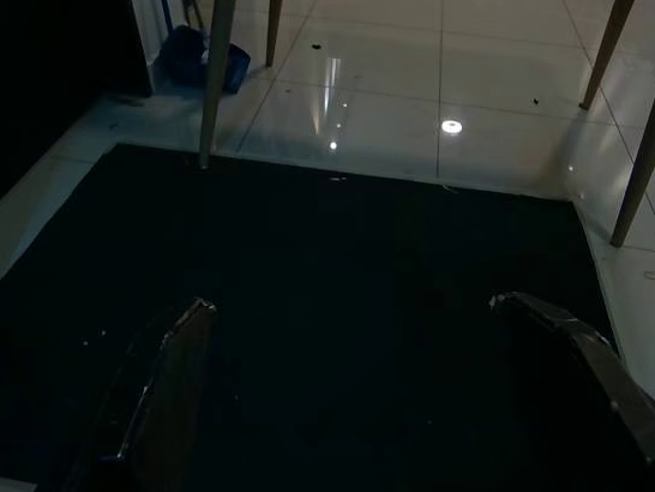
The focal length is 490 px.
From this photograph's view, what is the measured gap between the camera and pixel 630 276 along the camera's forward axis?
1104 millimetres

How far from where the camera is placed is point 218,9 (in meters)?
1.052

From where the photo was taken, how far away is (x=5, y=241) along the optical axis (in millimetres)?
1113

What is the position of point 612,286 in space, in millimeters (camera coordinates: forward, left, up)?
(1082, -623, -88)

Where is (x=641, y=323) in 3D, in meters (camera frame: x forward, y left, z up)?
(1.018, -0.645, -0.159)

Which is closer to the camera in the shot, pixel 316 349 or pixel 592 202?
pixel 316 349

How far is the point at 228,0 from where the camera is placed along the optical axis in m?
1.046

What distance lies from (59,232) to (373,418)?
0.824 metres

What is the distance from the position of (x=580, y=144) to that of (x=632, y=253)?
43.8 centimetres

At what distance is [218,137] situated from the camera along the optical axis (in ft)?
4.635

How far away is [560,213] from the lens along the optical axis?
1241 millimetres

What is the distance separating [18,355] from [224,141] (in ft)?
2.457

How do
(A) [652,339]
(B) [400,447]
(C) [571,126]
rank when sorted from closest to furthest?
(B) [400,447]
(A) [652,339]
(C) [571,126]

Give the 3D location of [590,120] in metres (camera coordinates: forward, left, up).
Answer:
(1.546, -0.820, 0.390)

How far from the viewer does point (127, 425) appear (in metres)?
0.071

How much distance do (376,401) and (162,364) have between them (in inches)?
33.35

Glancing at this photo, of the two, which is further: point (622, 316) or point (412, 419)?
point (622, 316)

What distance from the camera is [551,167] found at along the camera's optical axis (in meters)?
1.376

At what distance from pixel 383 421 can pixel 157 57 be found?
1.286m

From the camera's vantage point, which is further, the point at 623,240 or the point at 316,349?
the point at 623,240

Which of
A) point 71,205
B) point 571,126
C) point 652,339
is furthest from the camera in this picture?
point 571,126

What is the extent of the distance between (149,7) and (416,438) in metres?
1.376

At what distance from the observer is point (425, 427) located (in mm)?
848
